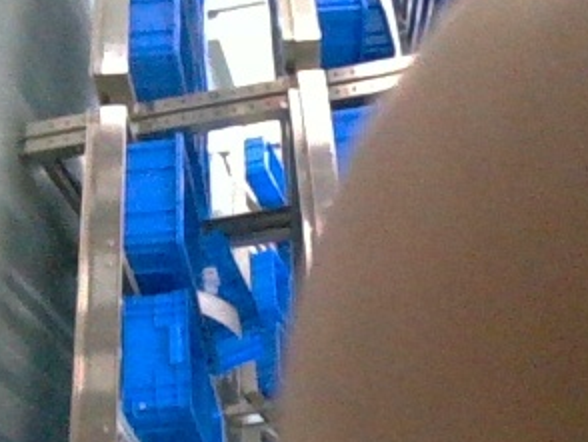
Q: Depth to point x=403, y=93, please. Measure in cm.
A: 7.6 centimetres
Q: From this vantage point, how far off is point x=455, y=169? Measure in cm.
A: 6.3 centimetres
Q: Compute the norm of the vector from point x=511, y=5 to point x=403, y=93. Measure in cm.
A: 1.4 centimetres
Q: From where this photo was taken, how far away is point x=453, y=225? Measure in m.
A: 0.061 metres
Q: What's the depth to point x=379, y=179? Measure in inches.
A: 2.8 inches
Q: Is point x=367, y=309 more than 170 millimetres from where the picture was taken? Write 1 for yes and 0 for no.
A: 0
